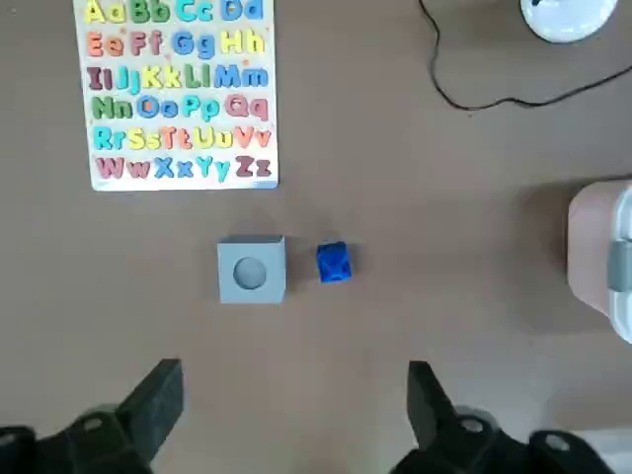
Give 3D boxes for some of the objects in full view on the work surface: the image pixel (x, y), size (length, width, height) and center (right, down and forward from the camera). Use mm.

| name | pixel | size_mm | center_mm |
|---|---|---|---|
| blue cube | [333, 259] | [47, 45, 86] | [27, 36, 587] |

